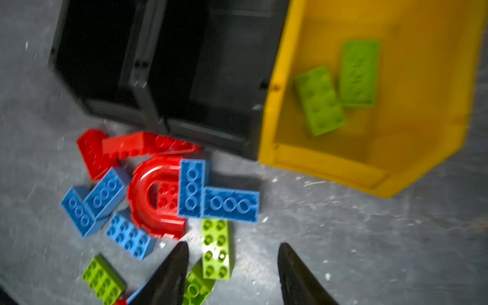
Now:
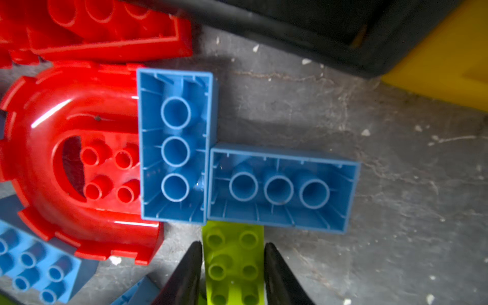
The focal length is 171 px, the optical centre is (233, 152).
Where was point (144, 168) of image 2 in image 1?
[180, 195]
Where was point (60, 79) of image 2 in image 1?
[154, 162]
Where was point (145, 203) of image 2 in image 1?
[179, 209]
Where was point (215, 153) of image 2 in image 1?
[205, 189]
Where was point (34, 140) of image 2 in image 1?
[140, 184]
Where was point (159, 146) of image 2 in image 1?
[185, 187]
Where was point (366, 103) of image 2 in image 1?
[272, 167]
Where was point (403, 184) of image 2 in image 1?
[296, 205]
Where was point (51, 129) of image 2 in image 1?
[147, 180]
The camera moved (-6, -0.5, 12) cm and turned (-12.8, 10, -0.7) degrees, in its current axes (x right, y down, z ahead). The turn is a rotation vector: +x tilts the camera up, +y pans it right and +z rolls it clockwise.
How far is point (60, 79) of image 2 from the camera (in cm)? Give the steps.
In image 1: (154, 162)
Lens distortion: small
With the camera's turn undone = (154, 162) rotated by (12.8, -10, 0.7) degrees = (113, 121)
Shift in x = 113 - 60 = 53 px
Pixels from centre = 113 - 233 = -120 px
Depth = (focal length · move right - pixels from centre · move ahead) / shift = (171 · (-6) - (-120) · 12) / 53 = (-1026 - (-1440)) / 53 = 414 / 53 = 7.8 cm
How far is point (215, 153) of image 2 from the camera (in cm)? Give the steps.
In image 1: (205, 189)
Lens distortion: small
With the camera's turn undone = (205, 189) rotated by (12.8, -10, 0.7) degrees = (174, 150)
Shift in x = 174 - 215 = -41 px
Pixels from centre = 174 - 233 = -59 px
Depth = (focal length · move right - pixels from centre · move ahead) / shift = (171 · (-6) - (-59) · 12) / (-41) = (-1026 - (-708)) / (-41) = -318 / (-41) = 7.8 cm
